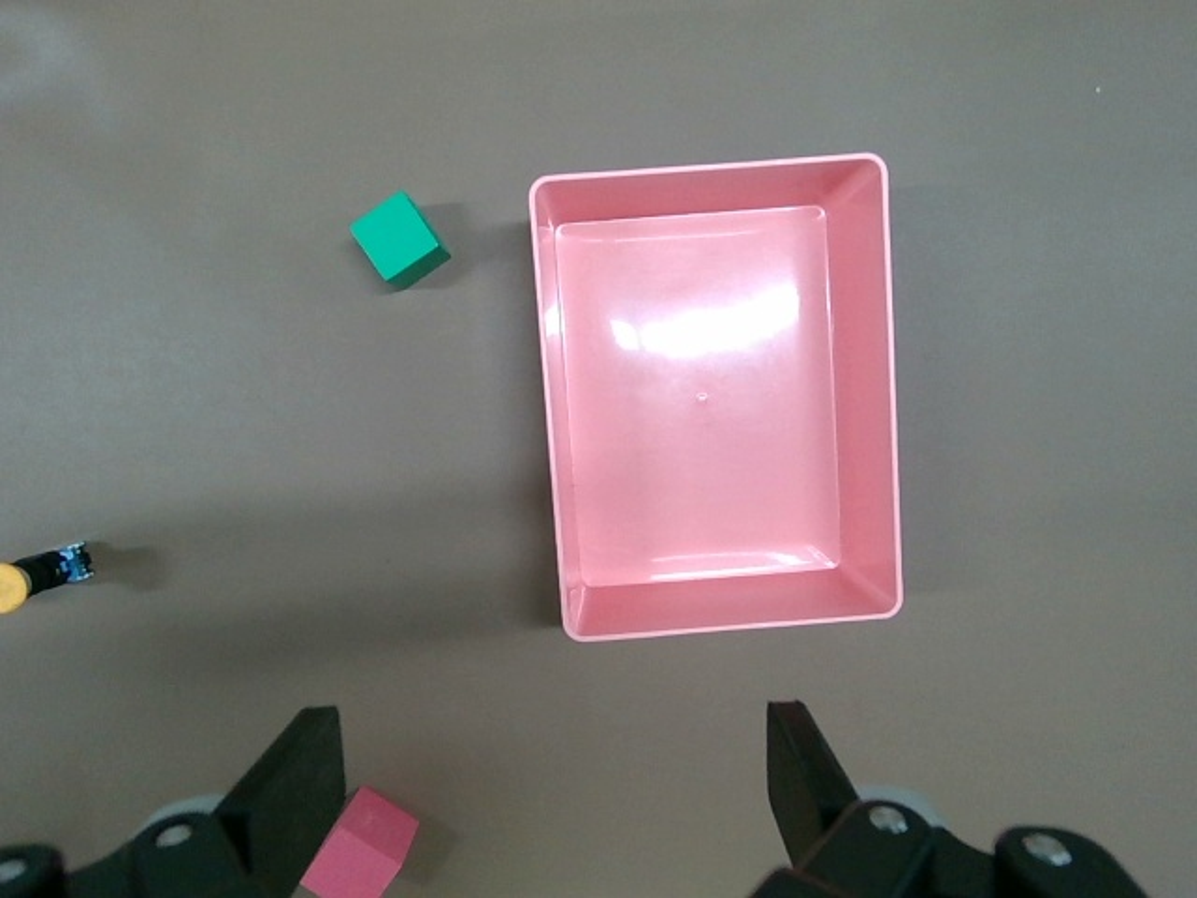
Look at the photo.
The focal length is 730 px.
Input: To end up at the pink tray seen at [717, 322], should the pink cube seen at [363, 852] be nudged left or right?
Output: right
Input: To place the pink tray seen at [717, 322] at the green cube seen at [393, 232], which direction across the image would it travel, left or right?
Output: left
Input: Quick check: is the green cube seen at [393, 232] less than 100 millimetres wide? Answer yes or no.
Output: yes
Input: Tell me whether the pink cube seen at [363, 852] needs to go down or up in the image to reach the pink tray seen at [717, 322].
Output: up
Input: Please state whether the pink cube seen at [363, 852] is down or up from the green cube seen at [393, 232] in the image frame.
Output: down
